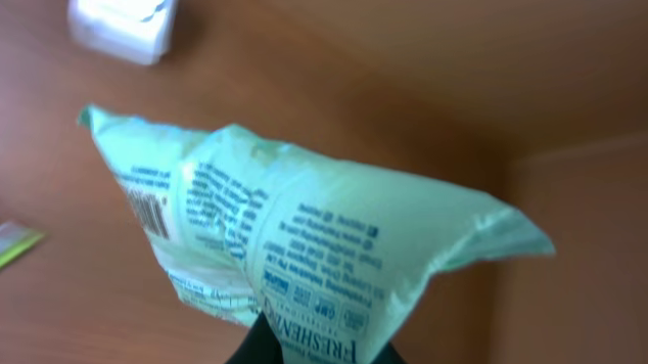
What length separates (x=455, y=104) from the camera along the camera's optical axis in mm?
658

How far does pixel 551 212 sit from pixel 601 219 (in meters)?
0.087

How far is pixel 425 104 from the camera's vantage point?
0.638m

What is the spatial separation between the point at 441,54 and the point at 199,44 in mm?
385

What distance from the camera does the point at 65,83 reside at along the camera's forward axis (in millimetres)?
389

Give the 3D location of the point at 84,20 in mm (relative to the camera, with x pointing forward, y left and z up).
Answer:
(391, 289, 194)

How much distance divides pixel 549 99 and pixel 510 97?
6.1cm

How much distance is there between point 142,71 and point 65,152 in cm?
13.7

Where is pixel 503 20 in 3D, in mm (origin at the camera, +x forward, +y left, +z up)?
(460, -250, 224)

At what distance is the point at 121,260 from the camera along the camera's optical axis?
390 mm

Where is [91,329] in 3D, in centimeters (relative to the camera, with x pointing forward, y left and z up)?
(36.8, 26.4, -16.7)

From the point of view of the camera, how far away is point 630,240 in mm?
558

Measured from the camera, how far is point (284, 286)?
0.075 meters

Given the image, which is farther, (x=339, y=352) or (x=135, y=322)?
(x=135, y=322)

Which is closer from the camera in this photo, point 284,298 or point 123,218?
point 284,298

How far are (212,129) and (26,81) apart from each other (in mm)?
209

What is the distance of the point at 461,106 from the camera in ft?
2.170

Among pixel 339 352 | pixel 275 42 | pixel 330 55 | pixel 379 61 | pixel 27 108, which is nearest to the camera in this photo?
pixel 339 352

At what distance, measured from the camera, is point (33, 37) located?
381 mm

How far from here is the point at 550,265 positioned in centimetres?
64.9

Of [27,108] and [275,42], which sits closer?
[27,108]

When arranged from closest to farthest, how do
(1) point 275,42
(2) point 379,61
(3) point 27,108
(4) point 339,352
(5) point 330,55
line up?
(4) point 339,352 → (3) point 27,108 → (1) point 275,42 → (5) point 330,55 → (2) point 379,61

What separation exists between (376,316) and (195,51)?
0.485 meters
